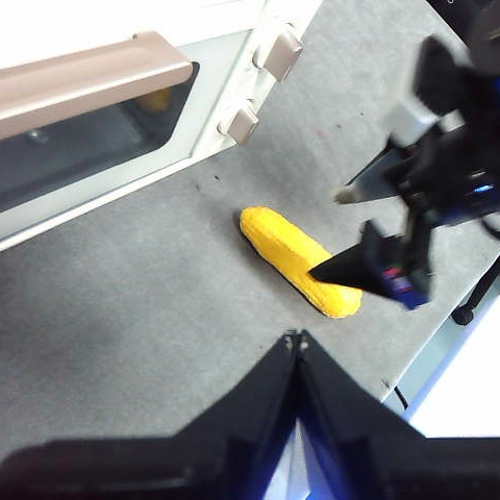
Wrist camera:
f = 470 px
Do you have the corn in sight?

yes

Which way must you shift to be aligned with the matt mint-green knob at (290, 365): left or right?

I can't tell, because I don't see any matt mint-green knob.

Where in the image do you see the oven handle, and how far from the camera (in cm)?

(59, 90), 18.5 centimetres

